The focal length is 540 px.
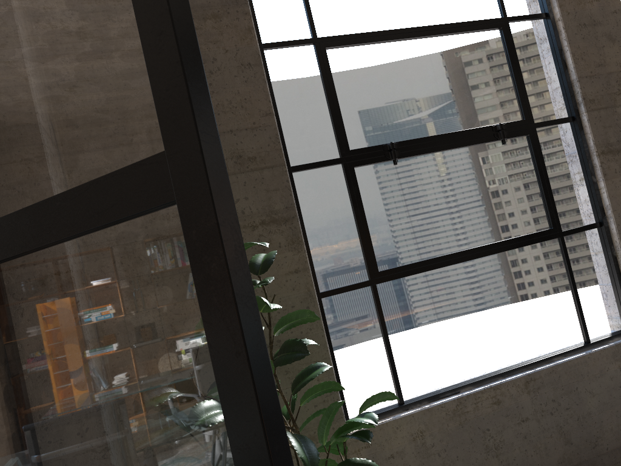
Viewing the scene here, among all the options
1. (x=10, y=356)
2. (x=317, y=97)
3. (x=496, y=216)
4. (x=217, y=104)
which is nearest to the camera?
(x=10, y=356)

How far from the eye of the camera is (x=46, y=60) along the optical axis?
2.00 feet

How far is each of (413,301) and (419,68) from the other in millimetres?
1235

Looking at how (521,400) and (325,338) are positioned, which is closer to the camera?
(325,338)

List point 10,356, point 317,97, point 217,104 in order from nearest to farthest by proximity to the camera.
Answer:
point 10,356, point 217,104, point 317,97

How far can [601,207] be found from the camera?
3054 millimetres

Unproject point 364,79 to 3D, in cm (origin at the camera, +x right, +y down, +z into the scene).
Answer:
(28, -79, 278)

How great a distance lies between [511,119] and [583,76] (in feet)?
1.69

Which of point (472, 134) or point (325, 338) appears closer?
point (325, 338)

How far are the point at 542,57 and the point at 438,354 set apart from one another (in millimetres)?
1800

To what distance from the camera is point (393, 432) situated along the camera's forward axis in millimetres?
2532

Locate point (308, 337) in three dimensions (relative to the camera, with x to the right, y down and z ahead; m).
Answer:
(-0.01, 0.48, 2.47)

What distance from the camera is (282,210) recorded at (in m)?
2.51

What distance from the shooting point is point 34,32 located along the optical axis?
615 millimetres

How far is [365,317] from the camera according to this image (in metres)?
2.64

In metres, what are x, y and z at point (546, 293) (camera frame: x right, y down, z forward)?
(1.28, 0.33, 2.93)

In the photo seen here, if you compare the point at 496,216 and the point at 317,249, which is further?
the point at 496,216

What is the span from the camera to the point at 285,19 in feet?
8.84

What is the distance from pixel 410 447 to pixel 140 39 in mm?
2440

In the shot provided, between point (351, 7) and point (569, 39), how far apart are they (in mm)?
1295

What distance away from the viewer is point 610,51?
10.3ft

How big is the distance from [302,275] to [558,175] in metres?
1.62

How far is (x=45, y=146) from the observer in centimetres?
62
